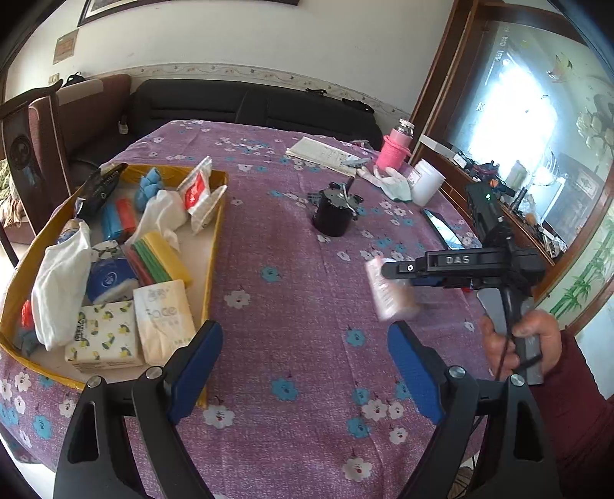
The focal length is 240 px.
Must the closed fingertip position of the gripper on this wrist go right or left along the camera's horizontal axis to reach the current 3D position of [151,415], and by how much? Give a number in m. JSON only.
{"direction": "left", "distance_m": 0.045}

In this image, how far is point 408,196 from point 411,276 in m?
0.36

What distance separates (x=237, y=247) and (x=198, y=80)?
1635 mm

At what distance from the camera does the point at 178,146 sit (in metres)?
0.46

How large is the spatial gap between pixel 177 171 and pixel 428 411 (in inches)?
15.48

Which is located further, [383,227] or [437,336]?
[383,227]

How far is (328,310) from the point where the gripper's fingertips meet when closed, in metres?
0.13

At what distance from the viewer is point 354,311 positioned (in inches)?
10.27

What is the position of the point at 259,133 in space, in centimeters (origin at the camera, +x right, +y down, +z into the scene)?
(-14.2, -38.2, 64.4)

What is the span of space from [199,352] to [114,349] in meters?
0.11

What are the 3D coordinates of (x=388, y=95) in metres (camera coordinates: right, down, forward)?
(0.681, -1.343, 1.527)

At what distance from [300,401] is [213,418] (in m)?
0.07

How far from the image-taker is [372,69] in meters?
1.36

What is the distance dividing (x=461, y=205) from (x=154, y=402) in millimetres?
1349

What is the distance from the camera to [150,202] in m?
0.24

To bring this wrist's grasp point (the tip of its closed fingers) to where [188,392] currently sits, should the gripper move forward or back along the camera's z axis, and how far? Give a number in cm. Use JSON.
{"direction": "back", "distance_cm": 6.3}

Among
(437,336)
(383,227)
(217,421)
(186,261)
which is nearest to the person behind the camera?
(217,421)

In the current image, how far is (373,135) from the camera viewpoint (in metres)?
1.57

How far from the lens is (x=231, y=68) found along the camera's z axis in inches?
48.40

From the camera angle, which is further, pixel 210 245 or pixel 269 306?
pixel 210 245

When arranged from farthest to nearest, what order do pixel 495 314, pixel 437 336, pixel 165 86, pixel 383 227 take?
1. pixel 165 86
2. pixel 383 227
3. pixel 437 336
4. pixel 495 314

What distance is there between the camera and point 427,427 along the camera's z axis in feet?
0.55

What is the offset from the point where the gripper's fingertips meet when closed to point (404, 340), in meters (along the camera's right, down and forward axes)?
(0.044, 0.001, -0.038)

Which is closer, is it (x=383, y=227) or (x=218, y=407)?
(x=218, y=407)

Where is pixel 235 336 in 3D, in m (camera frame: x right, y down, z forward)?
(-0.064, 0.071, 0.199)

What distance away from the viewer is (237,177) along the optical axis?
1.316 ft

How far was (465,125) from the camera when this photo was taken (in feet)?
4.04
